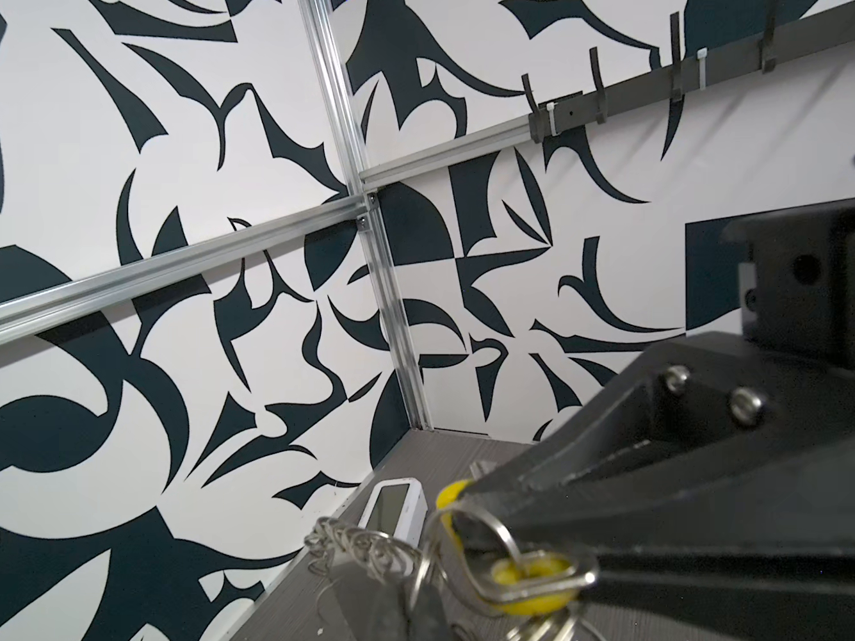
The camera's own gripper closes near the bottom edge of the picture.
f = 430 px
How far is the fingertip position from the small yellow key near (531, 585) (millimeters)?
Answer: 32 mm
